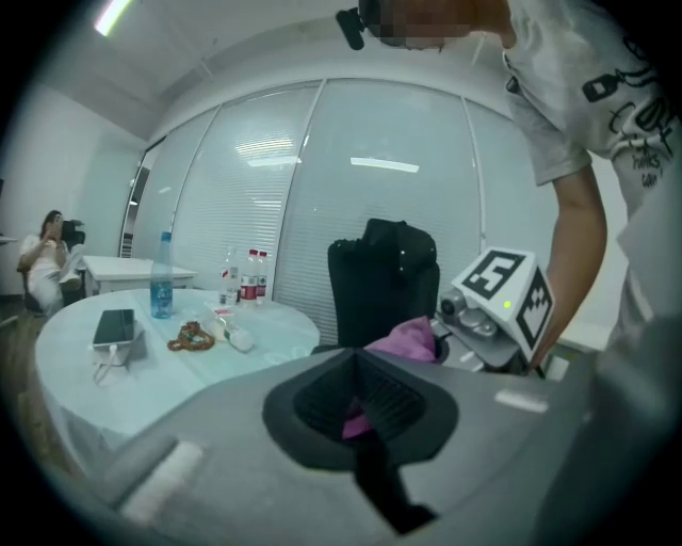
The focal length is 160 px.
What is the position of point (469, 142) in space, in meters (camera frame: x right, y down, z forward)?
(0.835, -0.877, 0.747)

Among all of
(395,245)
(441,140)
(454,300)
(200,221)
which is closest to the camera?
(454,300)

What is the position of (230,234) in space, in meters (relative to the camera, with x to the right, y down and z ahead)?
(-0.726, -0.238, 0.874)

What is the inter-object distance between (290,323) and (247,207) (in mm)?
799

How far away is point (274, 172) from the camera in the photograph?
851 mm

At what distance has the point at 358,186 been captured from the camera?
31.91 inches

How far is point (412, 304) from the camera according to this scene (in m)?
0.646

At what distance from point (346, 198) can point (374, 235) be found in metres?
0.348

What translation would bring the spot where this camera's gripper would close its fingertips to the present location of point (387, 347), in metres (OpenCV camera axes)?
(0.032, 0.020, 0.035)

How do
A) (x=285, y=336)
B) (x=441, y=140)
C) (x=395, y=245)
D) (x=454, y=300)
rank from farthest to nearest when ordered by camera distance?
(x=441, y=140) → (x=395, y=245) → (x=285, y=336) → (x=454, y=300)

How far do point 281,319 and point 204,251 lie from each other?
0.898 metres

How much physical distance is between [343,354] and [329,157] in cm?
103.0

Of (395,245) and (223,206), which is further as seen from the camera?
(223,206)

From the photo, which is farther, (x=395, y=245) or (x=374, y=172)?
(x=374, y=172)

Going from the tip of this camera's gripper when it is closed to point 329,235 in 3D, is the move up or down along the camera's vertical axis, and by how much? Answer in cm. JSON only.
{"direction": "up", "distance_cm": 24.5}

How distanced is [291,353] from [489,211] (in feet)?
3.944

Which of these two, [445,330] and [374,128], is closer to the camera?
[445,330]

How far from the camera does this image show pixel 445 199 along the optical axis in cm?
77.2

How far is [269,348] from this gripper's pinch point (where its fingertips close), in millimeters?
303

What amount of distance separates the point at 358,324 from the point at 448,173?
0.974 meters

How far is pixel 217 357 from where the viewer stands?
0.234 metres

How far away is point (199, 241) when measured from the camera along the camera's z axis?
0.897m

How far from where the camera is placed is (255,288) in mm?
581

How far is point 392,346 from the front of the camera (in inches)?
5.67

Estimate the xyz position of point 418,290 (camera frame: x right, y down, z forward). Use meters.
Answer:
(0.317, 0.083, 0.670)

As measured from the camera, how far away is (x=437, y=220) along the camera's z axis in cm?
77.8

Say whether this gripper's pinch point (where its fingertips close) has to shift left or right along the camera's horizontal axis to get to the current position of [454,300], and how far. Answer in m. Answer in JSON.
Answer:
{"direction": "right", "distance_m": 0.098}
